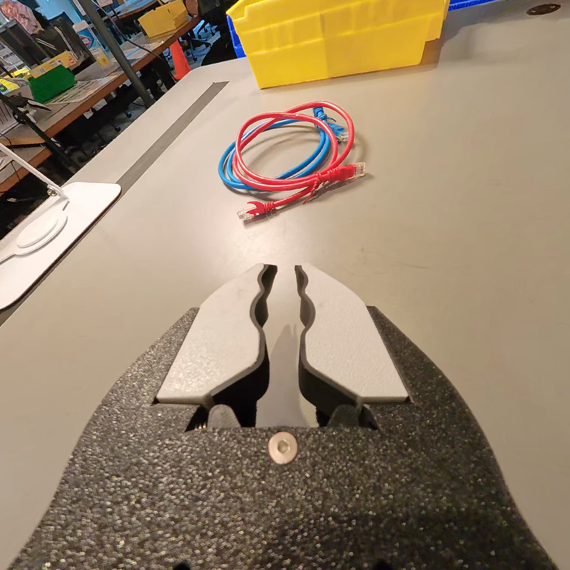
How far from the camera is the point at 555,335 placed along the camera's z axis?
13.7cm

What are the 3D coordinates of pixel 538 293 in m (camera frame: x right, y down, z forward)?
(0.160, 0.006, 0.151)

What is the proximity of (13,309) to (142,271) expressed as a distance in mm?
173

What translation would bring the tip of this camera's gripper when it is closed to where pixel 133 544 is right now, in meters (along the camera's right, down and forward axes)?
(-0.024, 0.052, -0.105)

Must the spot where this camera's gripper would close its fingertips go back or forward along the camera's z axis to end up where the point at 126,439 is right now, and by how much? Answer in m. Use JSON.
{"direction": "back", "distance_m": 0.089}

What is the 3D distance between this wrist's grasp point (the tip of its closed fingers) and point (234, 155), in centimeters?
22.7

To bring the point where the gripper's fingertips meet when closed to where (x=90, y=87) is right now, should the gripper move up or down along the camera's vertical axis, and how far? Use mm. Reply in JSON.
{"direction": "up", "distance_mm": 1171}

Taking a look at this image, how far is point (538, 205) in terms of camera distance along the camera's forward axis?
18.1cm

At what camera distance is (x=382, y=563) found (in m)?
0.04

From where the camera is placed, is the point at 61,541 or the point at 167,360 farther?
the point at 167,360

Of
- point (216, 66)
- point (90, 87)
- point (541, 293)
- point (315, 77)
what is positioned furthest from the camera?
point (90, 87)

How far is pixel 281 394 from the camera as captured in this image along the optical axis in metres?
0.16

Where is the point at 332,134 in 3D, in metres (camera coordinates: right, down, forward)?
(0.054, -0.170, 0.269)

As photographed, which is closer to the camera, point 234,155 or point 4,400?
point 4,400

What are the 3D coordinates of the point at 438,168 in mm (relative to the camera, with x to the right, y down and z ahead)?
(146, -111, 228)

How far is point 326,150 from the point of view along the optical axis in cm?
27.3

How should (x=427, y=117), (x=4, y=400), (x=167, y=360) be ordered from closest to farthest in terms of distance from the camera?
(x=167, y=360) → (x=4, y=400) → (x=427, y=117)

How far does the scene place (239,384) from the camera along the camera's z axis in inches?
2.63

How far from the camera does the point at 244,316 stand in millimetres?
89

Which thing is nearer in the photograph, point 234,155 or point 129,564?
point 129,564

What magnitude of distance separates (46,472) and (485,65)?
595mm

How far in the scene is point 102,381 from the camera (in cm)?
19.9

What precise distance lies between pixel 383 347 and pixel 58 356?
29.1 centimetres

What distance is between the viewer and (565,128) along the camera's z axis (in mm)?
213

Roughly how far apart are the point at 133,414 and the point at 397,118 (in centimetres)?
36.6

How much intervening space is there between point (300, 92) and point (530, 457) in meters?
0.49

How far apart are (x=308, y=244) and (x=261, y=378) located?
16.4cm
